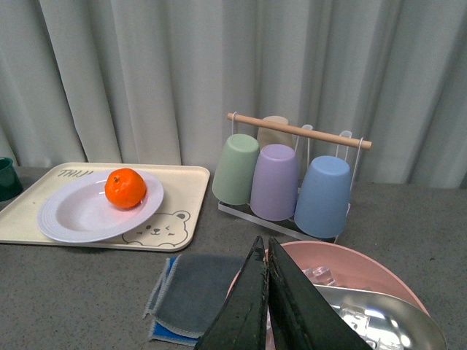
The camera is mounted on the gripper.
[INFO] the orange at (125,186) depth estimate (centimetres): 53.8
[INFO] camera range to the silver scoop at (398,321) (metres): 0.271
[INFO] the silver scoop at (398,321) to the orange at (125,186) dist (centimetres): 46.0
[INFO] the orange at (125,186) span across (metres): 0.076
